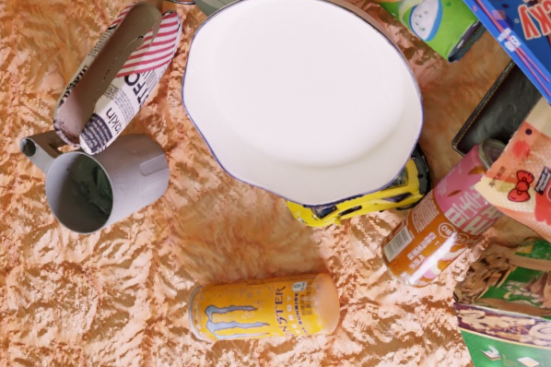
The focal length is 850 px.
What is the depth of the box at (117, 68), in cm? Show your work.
Edges: (172, 10), (73, 145)
True size ≈ 16.3 cm
Size in the image = √((172 - 73)² + (145 - 10)²) = 167 px
Depth = focal length · true size / size in the image = 850 · 16.3 / 167 = 83.0 cm
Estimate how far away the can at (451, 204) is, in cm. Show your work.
Edges: (505, 144), (387, 265)
True size ≈ 14.7 cm
Size in the image = √((505 - 387)² + (265 - 144)²) = 169 px
Depth = focal length · true size / size in the image = 850 · 14.7 / 169 = 73.9 cm
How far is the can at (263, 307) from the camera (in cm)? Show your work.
Edges: (188, 316), (338, 301)
True size ≈ 15.0 cm
Size in the image = √((338 - 188)² + (316 - 301)²) = 151 px
Depth = focal length · true size / size in the image = 850 · 15.0 / 151 = 84.4 cm
